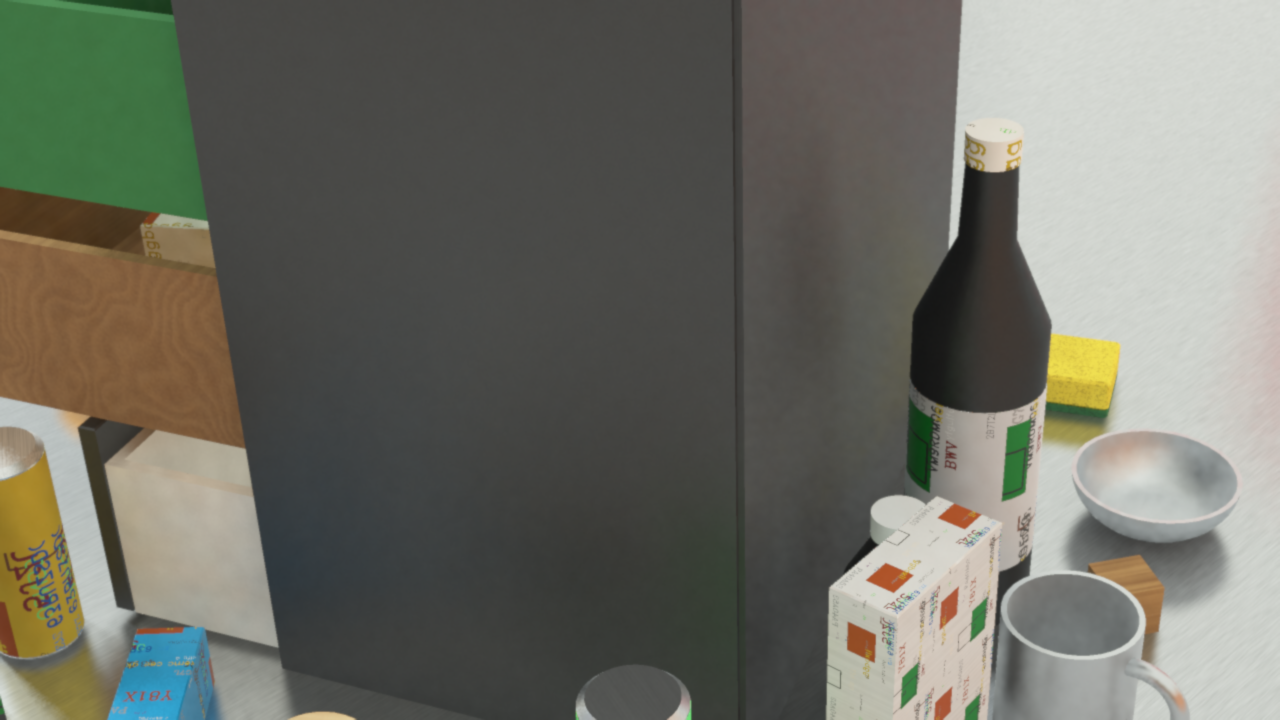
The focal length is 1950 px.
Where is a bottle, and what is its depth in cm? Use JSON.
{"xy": [982, 359], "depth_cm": 104.2}
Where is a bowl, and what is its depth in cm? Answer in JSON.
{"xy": [1156, 484], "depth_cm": 124.6}
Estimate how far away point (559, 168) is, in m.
0.881
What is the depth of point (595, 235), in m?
0.892
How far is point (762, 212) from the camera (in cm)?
88.7
